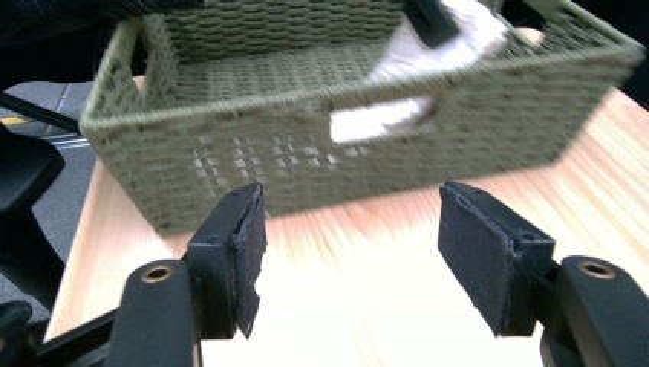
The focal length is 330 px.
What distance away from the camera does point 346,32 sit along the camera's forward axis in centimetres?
43.9

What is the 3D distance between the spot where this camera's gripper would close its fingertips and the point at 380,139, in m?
0.147

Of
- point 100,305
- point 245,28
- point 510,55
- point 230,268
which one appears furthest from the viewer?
point 245,28

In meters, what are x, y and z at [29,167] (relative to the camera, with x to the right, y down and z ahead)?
(-0.260, -0.014, 0.292)

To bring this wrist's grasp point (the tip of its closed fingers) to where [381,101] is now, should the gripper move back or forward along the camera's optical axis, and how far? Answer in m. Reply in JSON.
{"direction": "forward", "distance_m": 0.107}

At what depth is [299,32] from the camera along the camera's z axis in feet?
1.394

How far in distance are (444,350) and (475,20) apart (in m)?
0.226

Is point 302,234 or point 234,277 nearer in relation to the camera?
point 234,277

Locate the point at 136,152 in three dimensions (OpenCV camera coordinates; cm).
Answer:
(-11.8, -2.0, 20.9)

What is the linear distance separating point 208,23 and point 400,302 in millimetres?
369

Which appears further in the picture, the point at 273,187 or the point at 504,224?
the point at 273,187

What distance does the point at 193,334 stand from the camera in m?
0.052

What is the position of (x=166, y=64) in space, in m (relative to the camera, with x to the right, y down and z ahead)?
(-0.171, -0.128, 0.358)

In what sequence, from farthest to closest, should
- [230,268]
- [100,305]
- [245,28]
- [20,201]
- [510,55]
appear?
1. [245,28]
2. [510,55]
3. [20,201]
4. [100,305]
5. [230,268]

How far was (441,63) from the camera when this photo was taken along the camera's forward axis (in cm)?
24.2

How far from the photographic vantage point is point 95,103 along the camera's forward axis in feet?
0.668

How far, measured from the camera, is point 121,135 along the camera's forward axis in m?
0.198

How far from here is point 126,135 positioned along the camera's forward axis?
199 millimetres

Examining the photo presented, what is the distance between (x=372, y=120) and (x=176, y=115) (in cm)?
13.8

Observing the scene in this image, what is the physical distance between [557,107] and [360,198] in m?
0.174

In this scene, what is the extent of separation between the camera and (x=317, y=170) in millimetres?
258

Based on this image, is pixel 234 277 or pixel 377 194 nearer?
pixel 234 277

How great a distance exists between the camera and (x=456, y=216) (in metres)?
0.090

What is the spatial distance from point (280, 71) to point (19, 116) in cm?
148.6

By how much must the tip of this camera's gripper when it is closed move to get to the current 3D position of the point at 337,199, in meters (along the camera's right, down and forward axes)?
(0.003, 0.008, 0.177)

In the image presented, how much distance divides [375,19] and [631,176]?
0.330 m

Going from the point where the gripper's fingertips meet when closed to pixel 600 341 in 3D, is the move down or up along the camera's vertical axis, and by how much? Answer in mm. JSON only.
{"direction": "down", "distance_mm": 16}
